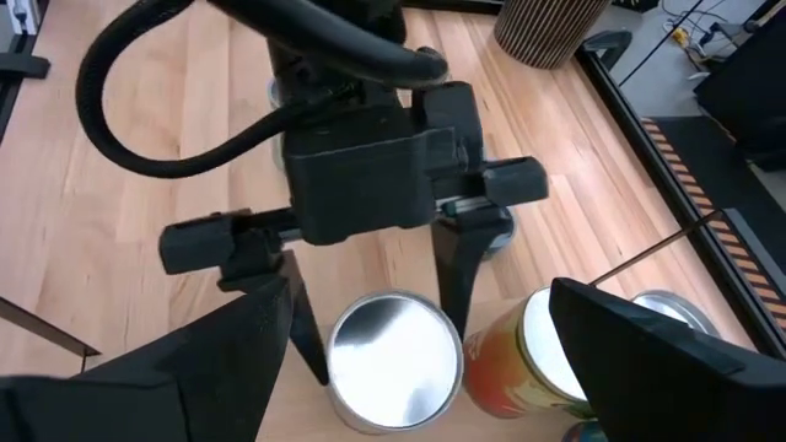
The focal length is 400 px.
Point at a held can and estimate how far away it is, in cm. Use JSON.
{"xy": [393, 356], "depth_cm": 20.3}
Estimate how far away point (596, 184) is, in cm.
50.3
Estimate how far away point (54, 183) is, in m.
0.355
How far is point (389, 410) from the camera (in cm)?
18.9
